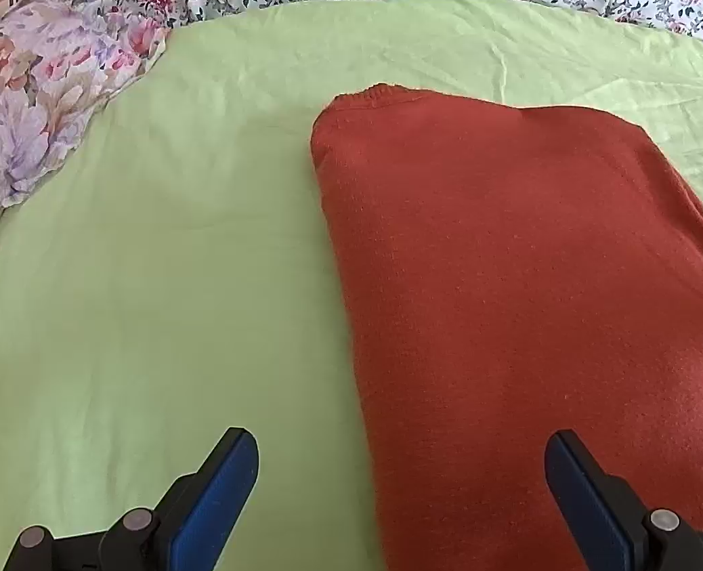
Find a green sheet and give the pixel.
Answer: (139, 306)
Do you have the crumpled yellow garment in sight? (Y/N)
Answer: N
